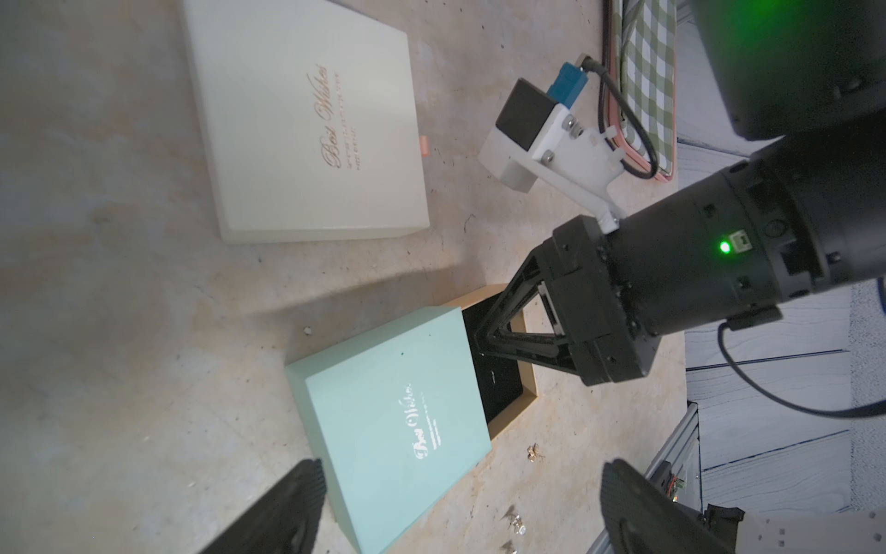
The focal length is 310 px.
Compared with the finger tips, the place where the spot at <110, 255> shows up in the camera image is higher.
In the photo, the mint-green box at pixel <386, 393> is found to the left of the gripper.
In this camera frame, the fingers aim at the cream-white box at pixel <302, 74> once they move up.
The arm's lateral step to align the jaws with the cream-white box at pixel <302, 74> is 6.3 cm left.
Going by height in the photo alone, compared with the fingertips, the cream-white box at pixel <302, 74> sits higher.
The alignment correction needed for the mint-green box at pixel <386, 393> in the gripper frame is 3.3 cm left and 2.1 cm down.
